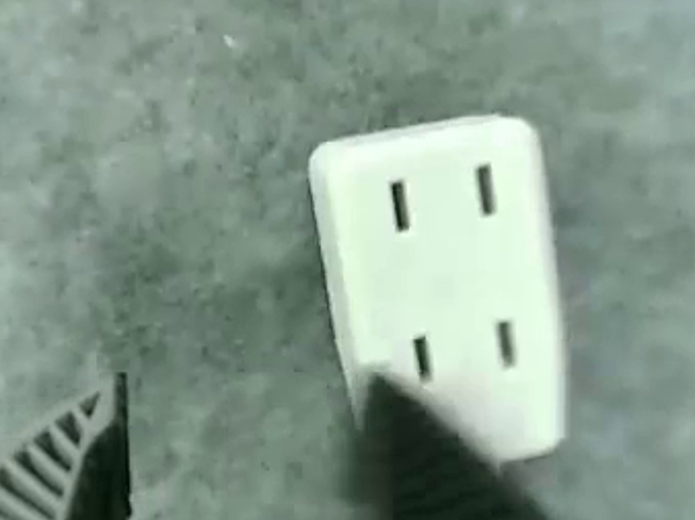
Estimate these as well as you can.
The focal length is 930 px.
How far from the camera would you say the surface at [436, 484] is? Use millimeters.
=> 103 mm
In terms of depth, which comes first from the camera: the surface at [525, 356] or the surface at [622, 405]?
=> the surface at [525, 356]
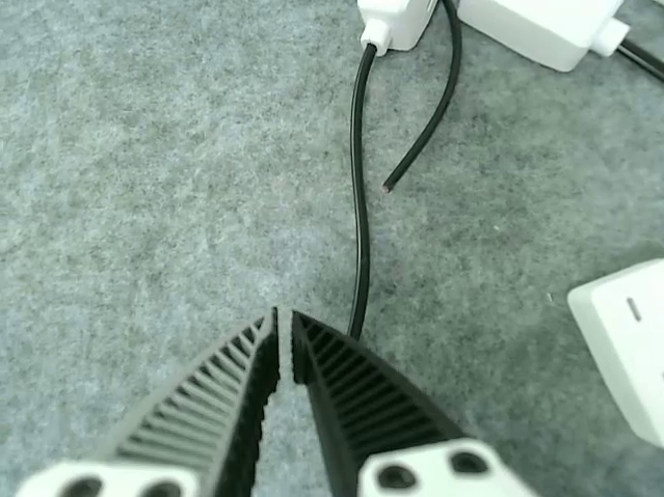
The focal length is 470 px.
How far from the camera would you say the surface at [587, 142] is? Use millimeters.
=> 157 mm
In terms of depth, which comes first from the camera: the surface at [140, 44] or the surface at [579, 243]?
=> the surface at [579, 243]
